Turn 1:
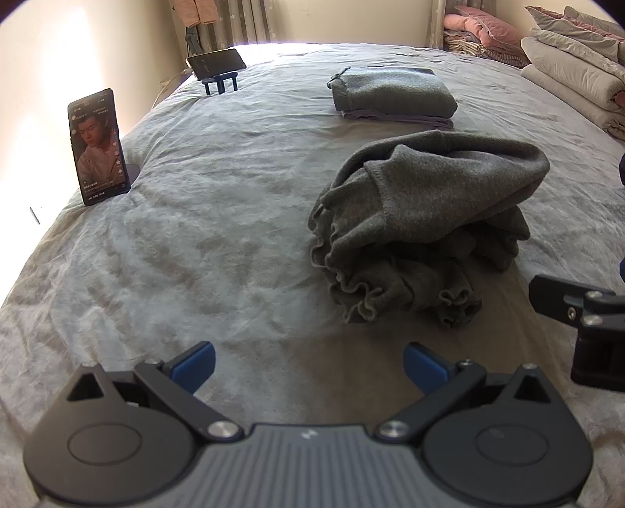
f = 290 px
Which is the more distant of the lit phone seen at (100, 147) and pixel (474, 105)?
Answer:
Pixel (474, 105)
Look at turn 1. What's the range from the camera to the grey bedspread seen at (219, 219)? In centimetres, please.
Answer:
27.2 centimeters
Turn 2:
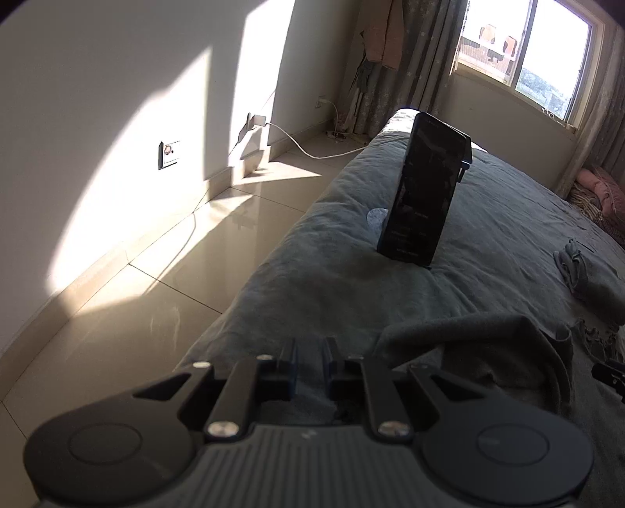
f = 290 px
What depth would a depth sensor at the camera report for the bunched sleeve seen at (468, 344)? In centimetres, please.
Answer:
21.6 centimeters
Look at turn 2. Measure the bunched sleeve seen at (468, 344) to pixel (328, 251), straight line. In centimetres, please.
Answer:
15.4 centimeters
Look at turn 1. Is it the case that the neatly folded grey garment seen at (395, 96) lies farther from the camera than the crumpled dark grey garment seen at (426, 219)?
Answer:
Yes
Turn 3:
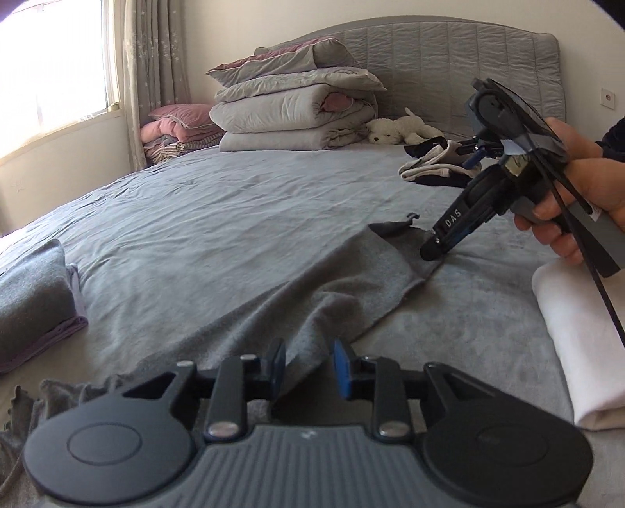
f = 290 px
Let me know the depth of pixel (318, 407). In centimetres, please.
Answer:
15.2 centimeters
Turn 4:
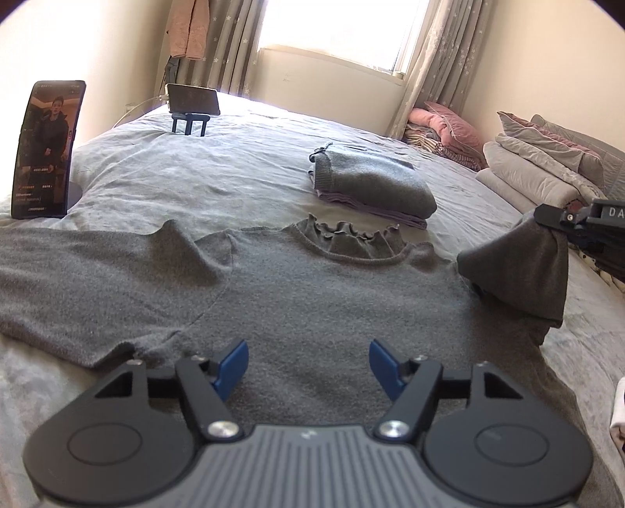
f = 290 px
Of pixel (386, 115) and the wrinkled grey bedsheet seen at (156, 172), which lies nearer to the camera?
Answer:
The wrinkled grey bedsheet seen at (156, 172)
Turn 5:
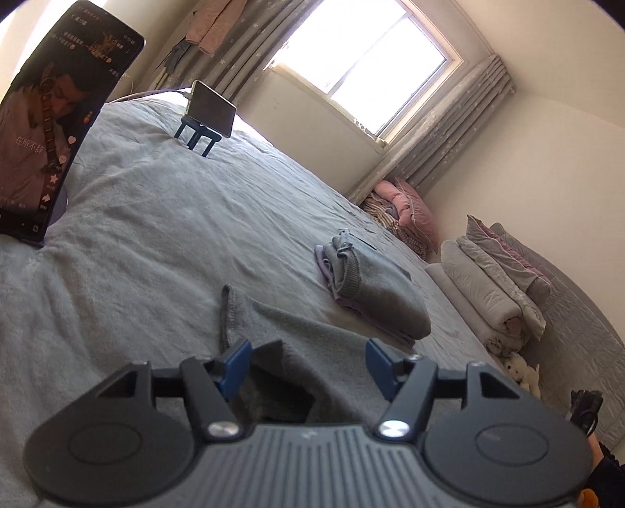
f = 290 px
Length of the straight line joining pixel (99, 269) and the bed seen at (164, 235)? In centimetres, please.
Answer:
8.4 centimeters
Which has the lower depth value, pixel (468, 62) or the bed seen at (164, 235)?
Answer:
The bed seen at (164, 235)
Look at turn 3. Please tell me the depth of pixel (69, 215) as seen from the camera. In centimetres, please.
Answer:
72.6 centimeters
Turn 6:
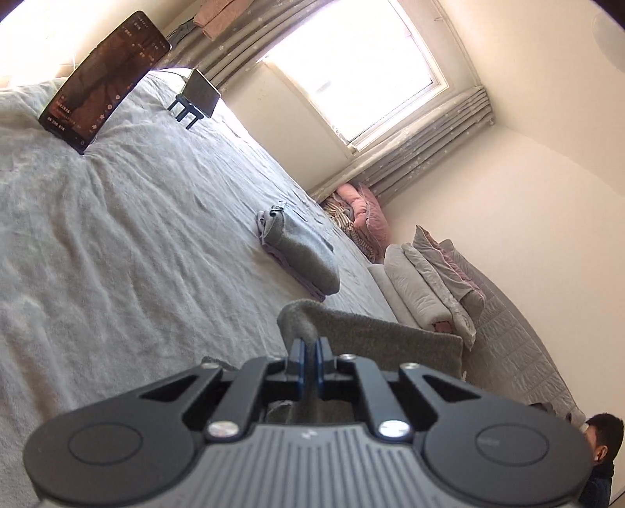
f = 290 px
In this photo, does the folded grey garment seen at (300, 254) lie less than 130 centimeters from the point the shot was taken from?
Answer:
Yes
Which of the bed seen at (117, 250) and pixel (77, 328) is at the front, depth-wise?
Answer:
Pixel (77, 328)
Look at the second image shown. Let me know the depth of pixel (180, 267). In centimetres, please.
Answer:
85.9 centimeters
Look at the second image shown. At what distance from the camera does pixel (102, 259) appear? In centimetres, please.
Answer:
69.6 centimeters
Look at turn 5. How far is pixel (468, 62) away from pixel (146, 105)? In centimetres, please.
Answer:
298.1 centimeters
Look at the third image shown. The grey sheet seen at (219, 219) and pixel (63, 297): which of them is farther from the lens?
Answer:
The grey sheet seen at (219, 219)
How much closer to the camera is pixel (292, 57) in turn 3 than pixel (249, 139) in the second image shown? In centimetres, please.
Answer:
29.7 centimeters
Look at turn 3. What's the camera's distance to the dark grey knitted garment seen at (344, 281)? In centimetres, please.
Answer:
24.7 centimeters
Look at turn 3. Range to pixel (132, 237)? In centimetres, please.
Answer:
43.1 centimeters
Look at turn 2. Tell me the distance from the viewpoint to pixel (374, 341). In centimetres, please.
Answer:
20.8 centimeters
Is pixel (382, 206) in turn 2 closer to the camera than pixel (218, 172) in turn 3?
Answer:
Yes
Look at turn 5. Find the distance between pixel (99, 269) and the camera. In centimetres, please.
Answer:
15.7 centimeters
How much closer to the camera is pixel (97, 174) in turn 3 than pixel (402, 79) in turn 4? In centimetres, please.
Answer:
31.6 centimeters
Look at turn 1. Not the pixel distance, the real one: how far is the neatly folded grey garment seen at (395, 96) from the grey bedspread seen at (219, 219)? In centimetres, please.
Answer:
31.9 centimeters
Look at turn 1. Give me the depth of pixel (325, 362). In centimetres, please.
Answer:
17.6 centimeters
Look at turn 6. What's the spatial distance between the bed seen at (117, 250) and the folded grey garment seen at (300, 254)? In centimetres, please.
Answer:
35.9 centimeters
